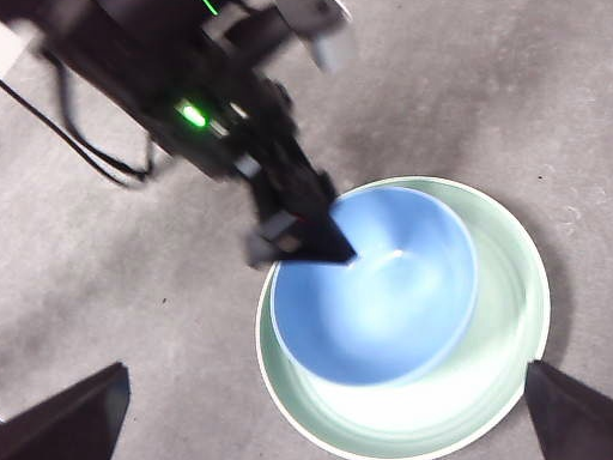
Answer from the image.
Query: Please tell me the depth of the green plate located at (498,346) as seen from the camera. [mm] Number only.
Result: 334
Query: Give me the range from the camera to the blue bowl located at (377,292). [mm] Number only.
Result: 386
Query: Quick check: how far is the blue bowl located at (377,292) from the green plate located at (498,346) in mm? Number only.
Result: 91
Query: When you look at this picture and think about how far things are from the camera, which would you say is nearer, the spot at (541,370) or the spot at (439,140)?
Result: spot at (541,370)
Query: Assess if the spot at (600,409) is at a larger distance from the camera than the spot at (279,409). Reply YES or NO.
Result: NO
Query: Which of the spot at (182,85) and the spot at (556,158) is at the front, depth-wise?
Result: spot at (182,85)
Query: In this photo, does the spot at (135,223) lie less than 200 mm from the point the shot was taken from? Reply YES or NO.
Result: NO
